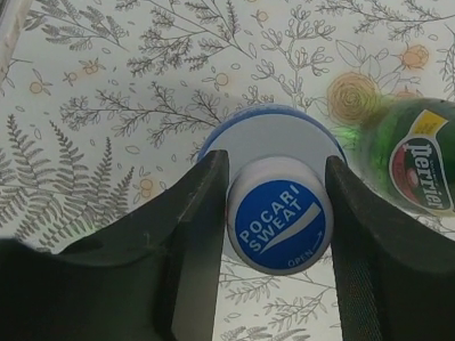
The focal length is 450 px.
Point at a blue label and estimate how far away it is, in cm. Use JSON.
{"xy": [281, 214], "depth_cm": 12.4}
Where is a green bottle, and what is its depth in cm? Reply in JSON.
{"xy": [430, 156], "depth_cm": 20.2}
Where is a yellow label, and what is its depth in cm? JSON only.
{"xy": [428, 123], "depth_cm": 21.5}
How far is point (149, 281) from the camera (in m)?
0.06
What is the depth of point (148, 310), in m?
0.06
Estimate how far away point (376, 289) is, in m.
0.07
